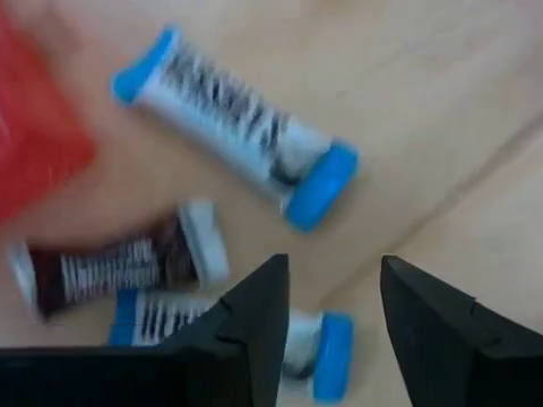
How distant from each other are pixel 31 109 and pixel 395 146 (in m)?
0.127

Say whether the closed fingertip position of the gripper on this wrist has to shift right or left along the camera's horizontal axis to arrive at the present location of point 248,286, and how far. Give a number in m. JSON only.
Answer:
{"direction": "left", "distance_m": 0.025}

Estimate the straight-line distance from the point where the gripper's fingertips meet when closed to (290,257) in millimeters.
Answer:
39

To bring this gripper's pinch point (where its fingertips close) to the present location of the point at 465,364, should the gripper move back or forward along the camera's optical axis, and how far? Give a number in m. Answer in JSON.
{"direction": "back", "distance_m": 0.049}

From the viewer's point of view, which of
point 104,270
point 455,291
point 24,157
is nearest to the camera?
point 455,291

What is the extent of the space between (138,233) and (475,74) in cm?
14.4

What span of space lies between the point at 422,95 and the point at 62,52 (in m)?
0.145

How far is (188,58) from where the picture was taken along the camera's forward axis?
5.64 inches

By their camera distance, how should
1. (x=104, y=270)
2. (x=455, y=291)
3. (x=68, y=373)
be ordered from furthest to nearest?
(x=104, y=270), (x=455, y=291), (x=68, y=373)

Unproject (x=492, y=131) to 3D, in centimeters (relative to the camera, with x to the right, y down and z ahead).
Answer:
(8.6, -2.8, 13.5)

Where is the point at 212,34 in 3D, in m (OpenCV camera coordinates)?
(-0.023, -0.067, 0.148)

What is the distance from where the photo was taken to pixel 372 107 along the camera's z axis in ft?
0.462

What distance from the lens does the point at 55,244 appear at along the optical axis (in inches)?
6.11

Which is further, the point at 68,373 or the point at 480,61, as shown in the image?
the point at 480,61

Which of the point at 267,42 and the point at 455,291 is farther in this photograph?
the point at 267,42

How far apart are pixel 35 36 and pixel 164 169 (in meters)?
0.076

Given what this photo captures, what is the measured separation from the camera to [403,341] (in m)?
0.085

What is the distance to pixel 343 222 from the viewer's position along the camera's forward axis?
0.142m

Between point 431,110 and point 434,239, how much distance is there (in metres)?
0.050

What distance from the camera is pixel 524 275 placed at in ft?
0.440

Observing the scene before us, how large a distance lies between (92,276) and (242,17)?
0.114m

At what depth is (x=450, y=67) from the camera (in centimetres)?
13.7

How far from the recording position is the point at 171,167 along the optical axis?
0.151 meters

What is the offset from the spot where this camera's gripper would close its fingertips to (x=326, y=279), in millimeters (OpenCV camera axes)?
(2, 10, 35)

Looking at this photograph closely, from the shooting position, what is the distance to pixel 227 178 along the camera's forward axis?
14.8 cm

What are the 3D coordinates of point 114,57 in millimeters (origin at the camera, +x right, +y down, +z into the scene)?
(-63, -59, 153)

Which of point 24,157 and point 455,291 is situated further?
point 24,157
